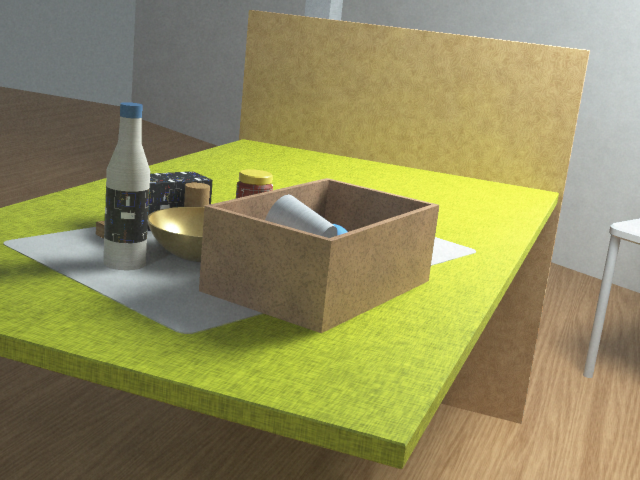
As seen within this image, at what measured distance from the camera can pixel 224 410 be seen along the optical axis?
0.92 m

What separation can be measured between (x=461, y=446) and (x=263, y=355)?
1225 millimetres

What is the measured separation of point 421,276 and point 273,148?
3.405 feet

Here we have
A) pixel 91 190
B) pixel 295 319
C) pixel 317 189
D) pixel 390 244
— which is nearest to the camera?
pixel 295 319

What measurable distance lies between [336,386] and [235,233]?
28.1 cm

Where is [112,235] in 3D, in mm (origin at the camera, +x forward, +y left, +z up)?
(1245, 291, 6)

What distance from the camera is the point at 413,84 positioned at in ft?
7.13

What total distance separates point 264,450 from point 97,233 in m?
0.82

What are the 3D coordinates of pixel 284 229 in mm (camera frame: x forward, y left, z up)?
(1108, 44, 13)

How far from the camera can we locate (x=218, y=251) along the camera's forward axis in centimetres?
117.4

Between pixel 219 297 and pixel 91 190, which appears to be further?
pixel 91 190

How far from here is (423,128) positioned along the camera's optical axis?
2188mm

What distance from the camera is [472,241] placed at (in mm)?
1605

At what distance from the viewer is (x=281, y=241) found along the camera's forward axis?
3.656 feet

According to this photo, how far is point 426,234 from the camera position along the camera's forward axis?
4.276ft

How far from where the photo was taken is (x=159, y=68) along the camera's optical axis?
5.91 meters

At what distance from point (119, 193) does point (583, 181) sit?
2.72 meters

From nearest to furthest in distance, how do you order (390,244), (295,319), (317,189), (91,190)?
(295,319) < (390,244) < (317,189) < (91,190)

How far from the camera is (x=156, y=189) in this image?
1.44m

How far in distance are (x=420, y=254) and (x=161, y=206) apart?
0.44 m

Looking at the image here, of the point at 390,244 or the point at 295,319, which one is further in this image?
the point at 390,244

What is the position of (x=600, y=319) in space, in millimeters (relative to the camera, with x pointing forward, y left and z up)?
(2551, -806, -228)
